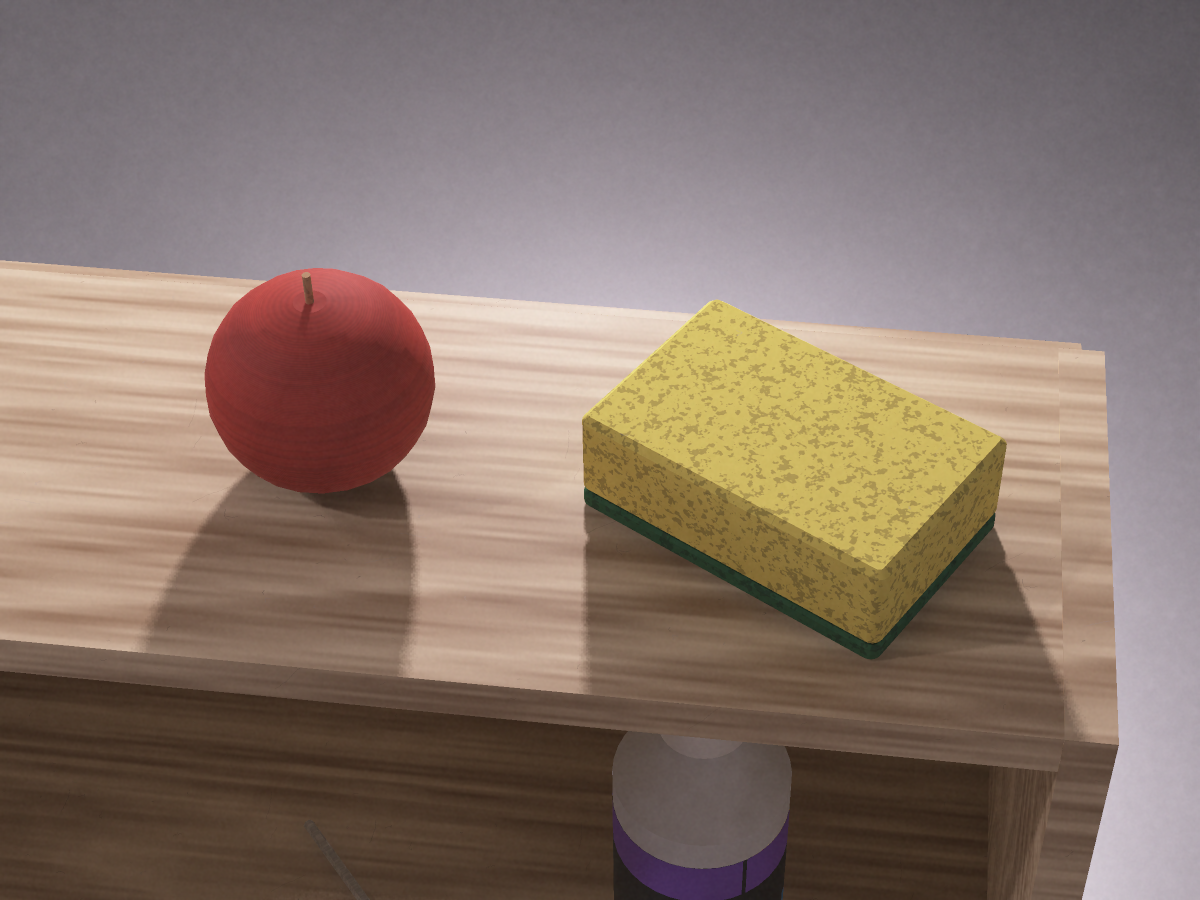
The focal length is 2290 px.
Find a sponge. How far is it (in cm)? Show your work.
Position in the image: (793, 475)
Endpoints: (626, 378), (961, 563)
Size in the image = sqrt((961 - 626)^2 + (563 - 378)^2) = 383 px
Real size: about 11.2 cm
Distance from the camera = focal length * real size / size in the image = 2290 * 11.2 / 383 = 67.0 cm
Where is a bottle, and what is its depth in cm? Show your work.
Position in the image: (699, 818)
Endpoints: (613, 815), (788, 815)
Size in the image = 788 - 613 = 175 px
Real size: about 5.8 cm
Distance from the camera = focal length * real size / size in the image = 2290 * 5.8 / 175 = 75.9 cm
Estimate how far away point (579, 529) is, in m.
0.681
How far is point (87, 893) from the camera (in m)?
0.838
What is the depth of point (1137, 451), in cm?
130.3
